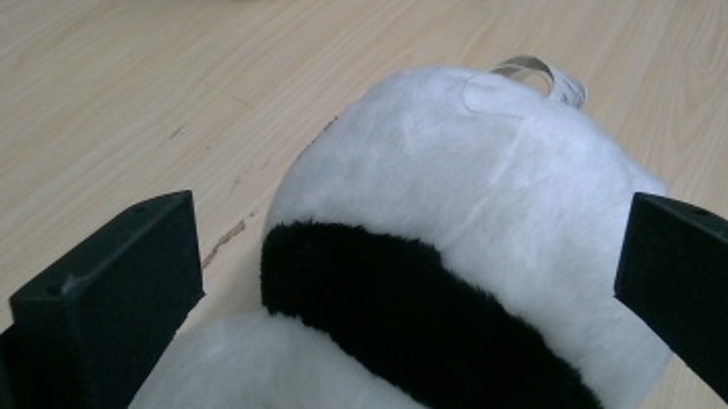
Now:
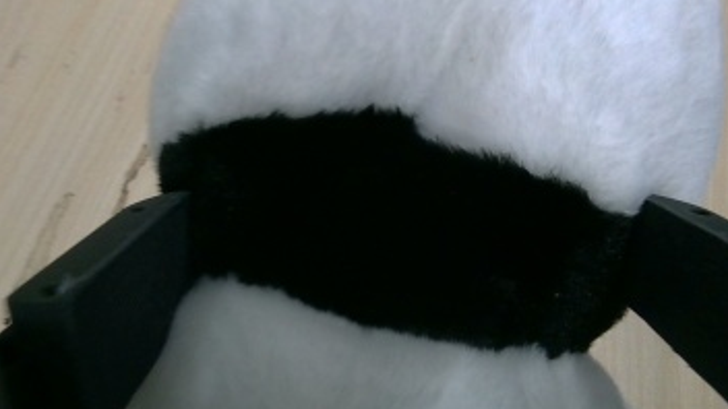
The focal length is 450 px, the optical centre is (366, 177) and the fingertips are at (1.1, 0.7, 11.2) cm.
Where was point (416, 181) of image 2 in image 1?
[431, 296]
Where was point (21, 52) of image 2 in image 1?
[182, 130]
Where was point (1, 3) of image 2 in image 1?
[182, 94]
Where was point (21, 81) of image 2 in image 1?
[174, 149]
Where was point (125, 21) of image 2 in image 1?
[259, 129]
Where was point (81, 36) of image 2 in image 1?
[226, 130]
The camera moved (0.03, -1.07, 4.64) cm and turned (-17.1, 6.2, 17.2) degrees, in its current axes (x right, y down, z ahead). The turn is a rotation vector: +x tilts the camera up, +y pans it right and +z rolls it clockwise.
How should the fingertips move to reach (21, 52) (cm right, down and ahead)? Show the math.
In image 1: (182, 130)
Lens distortion: small
Without the rotation = (182, 130) rotated by (17.1, -6.2, -17.2) degrees = (81, 55)
Disparity in x = 81 - 21 = 60 px
Pixels from centre = 81 - 366 = -285 px
Depth = (focal length * move right - pixels from centre * move ahead) / disparity = (450 * 0.03 - (-285) * 4.64) / 60 = (13.5 - (-1322.4)) / 60 = 1335.9 / 60 = 22.3 cm
Right of the camera ~ -17.3 cm
Down from the camera ~ -6.2 cm
Offset = (right, down, depth) - fingertips = (-17.3, -6.2, 22.3) - (1.1, 0.7, 11.2) = (-18.4, -6.9, 11.1) cm
Would closing now pinch that exact spot? no
